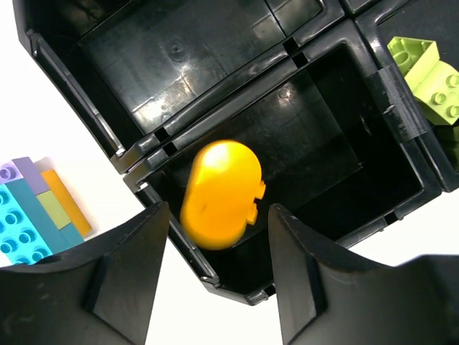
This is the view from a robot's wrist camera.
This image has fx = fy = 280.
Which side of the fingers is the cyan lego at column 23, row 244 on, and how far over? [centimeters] Left by 14.0 cm.
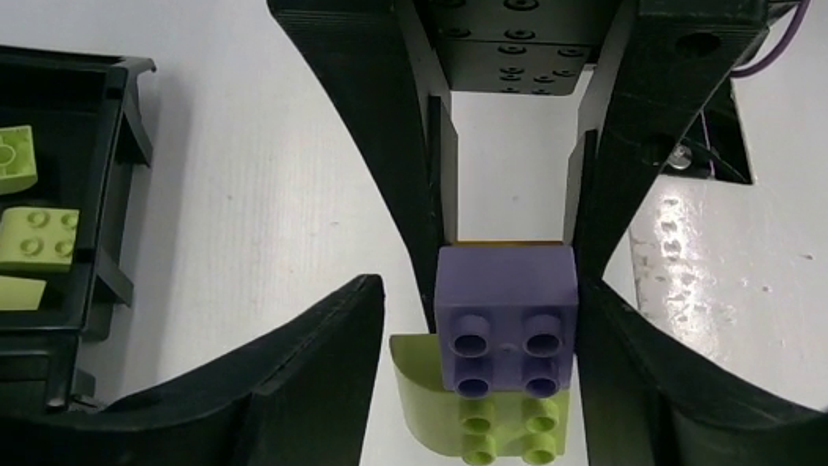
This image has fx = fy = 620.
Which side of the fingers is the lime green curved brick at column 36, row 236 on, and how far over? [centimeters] Left by 24.5 cm.
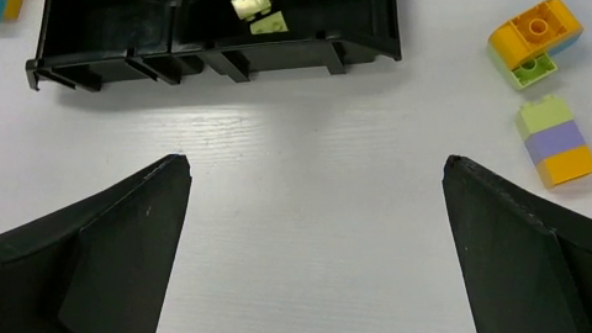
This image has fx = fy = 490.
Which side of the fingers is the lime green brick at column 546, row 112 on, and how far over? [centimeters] Right by 16.7 cm.
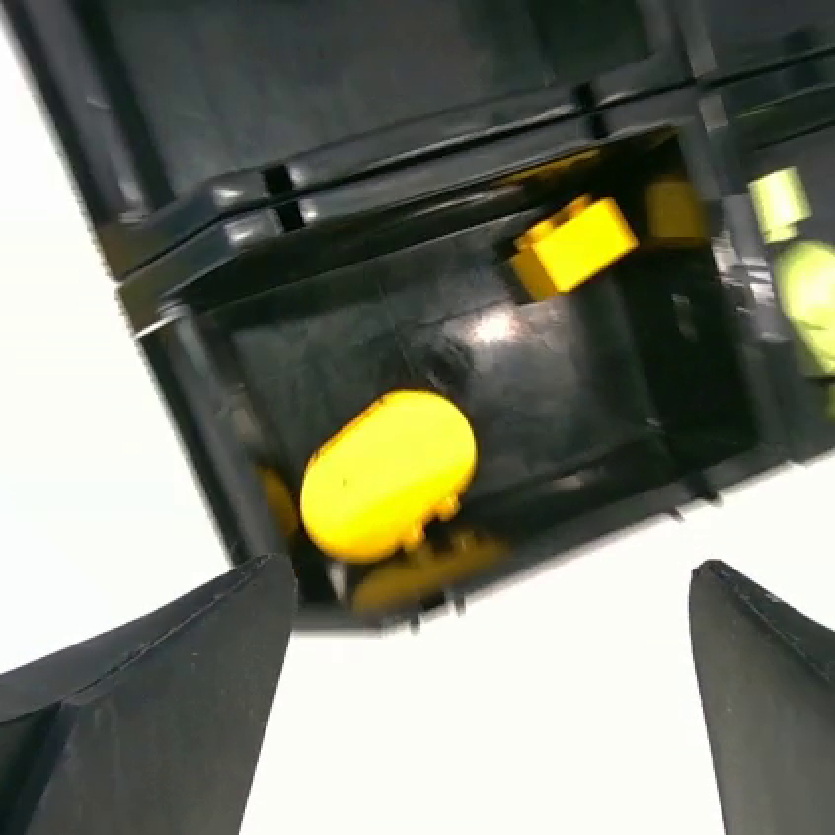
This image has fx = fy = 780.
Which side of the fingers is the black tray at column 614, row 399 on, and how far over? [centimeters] Right by 4.5 cm.
